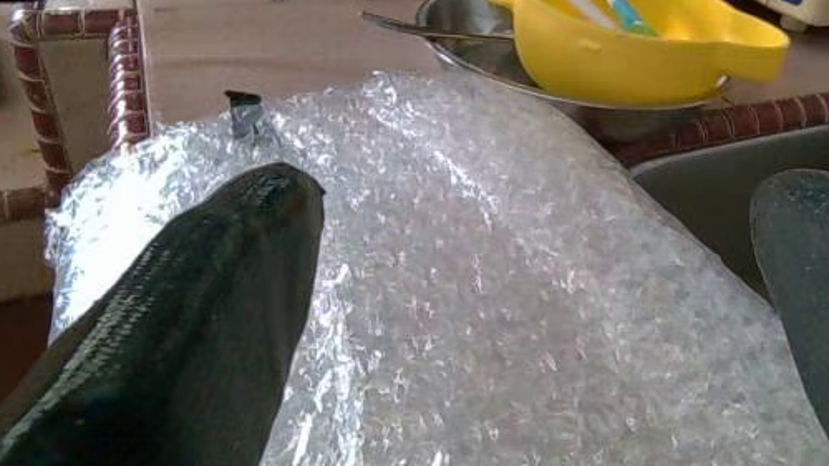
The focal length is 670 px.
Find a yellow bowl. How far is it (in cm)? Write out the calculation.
Location: (581, 58)
Opposite edges: (514, 23), (786, 52)
Apparent size = √((786 - 514)² + (52 - 23)²) = 274 px
True size ≈ 12.1 cm
Depth = focal length · true size / apparent size = 670 · 12.1 / 274 = 29.6 cm
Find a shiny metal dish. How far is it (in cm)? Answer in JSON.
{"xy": [455, 12], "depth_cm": 34.9}
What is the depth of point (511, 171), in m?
0.237
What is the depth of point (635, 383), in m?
0.166
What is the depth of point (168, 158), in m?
0.228
